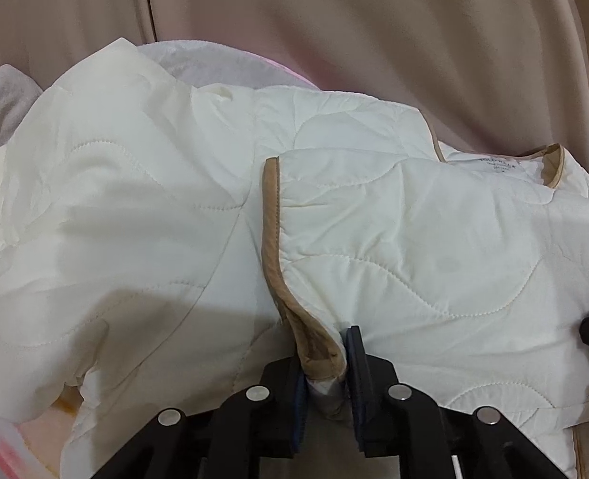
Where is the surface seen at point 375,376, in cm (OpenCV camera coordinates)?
(2.5, 4.3, 8.2)

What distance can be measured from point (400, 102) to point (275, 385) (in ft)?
0.96

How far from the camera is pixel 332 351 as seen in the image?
9.3 cm

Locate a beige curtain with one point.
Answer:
[375,48]

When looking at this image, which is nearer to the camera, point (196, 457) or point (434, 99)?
point (196, 457)

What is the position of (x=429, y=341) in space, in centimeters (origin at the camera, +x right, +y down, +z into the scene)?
(6.0, 4.5, 11.5)

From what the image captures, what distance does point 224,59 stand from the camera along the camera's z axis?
227 millimetres

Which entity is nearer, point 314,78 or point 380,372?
point 380,372

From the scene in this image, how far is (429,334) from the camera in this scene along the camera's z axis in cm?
11.7

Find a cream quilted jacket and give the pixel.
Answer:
(423,248)

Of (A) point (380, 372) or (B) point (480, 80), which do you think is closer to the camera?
(A) point (380, 372)

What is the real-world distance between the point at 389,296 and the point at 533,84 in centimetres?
29.0

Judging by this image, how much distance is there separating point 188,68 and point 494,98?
11.81 inches

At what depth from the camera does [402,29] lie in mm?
212

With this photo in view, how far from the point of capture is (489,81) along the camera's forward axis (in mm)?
219

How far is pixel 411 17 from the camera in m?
0.20

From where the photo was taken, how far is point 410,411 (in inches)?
2.41

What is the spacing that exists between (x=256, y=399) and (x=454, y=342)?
0.09m

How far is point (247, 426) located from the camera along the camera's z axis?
0.200 ft
